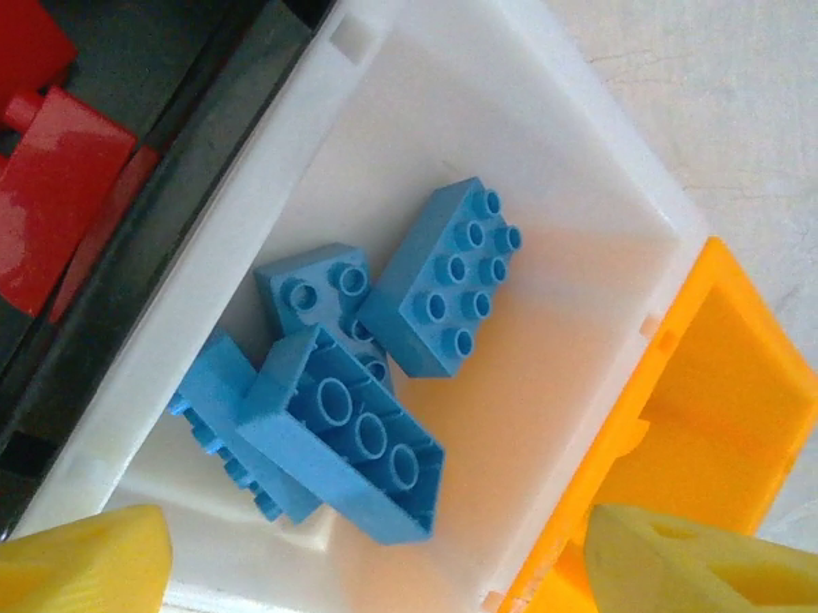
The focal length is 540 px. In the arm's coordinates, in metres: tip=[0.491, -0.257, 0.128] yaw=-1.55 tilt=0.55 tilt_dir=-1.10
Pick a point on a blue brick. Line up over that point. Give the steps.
Blue brick: pixel (368, 458)
Going straight down, the gripper lands at: (284, 434)
Gap right in the picture ≈ 0.025 m
Gap up in the picture ≈ -0.014 m
Picture right, in the arm's axes = (cos(yaw), sin(yaw)) = (cos(-1.55), sin(-1.55)) = (0.021, -1.000)
Picture up, in the arm's axes = (-sin(yaw), cos(yaw)) = (1.000, 0.021)
Move = gap right · picture right + gap up · picture up = 0.025 · (0.021, -1.000) + (-0.014) · (1.000, 0.021) = (-0.013, -0.025) m
New position = tip + move = (0.491, -0.257) + (-0.013, -0.025) = (0.478, -0.282) m
Distance to move = √((-0.013)² + (-0.025)²) = 0.028 m
Lined up already (within 0.02 m)? 0.028 ≥ 0.02, so no
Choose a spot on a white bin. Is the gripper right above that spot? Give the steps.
White bin: pixel (373, 142)
Going straight down, the gripper lands at: (284, 434)
Gap right in the picture ≈ 0.051 m
Gap up in the picture ≈ 0.075 m
Picture right, in the arm's axes = (cos(yaw), sin(yaw)) = (cos(-1.55), sin(-1.55)) = (0.021, -1.000)
Picture up, in the arm's axes = (-sin(yaw), cos(yaw)) = (1.000, 0.021)
Move = gap right · picture right + gap up · picture up = 0.051 · (0.021, -1.000) + 0.075 · (1.000, 0.021) = (0.076, -0.049) m
New position = tip + move = (0.491, -0.257) + (0.076, -0.049) = (0.567, -0.306) m
Distance to move = √(0.076² + (-0.049)²) = 0.090 m
Lined up (within 0.02 m)? 0.090 ≥ 0.02, so no
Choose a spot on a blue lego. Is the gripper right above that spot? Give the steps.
Blue lego: pixel (430, 299)
Going straight down, the gripper lands at: (284, 434)
Gap right in the picture ≈ 0.053 m
Gap up in the picture ≈ 0.027 m
Picture right, in the arm's axes = (cos(yaw), sin(yaw)) = (cos(-1.55), sin(-1.55)) = (0.021, -1.000)
Picture up, in the arm's axes = (-sin(yaw), cos(yaw)) = (1.000, 0.021)
Move = gap right · picture right + gap up · picture up = 0.053 · (0.021, -1.000) + 0.027 · (1.000, 0.021) = (0.028, -0.052) m
New position = tip + move = (0.491, -0.257) + (0.028, -0.052) = (0.519, -0.309) m
Distance to move = √(0.028² + (-0.052)²) = 0.059 m
Lined up (within 0.02 m)? 0.059 ≥ 0.02, so no
